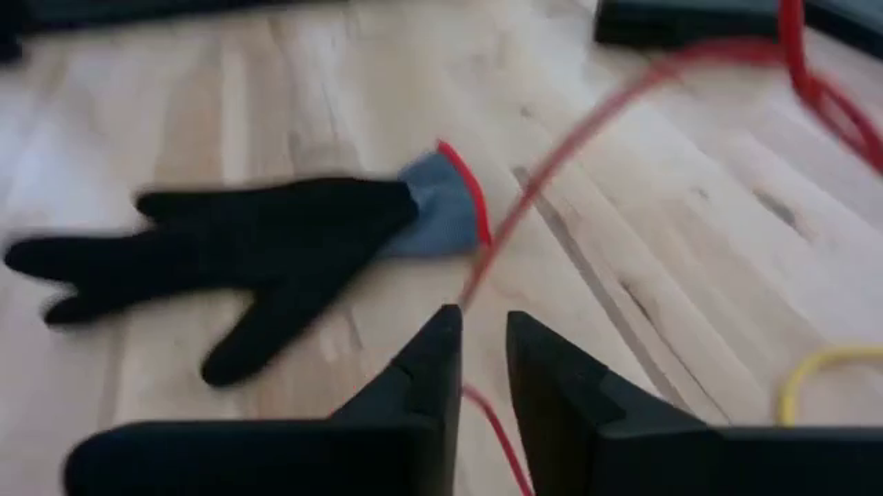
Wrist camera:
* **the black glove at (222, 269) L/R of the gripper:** left
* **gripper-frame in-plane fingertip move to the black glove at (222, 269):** 12 cm left, 3 cm down
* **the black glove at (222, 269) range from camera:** 22 cm
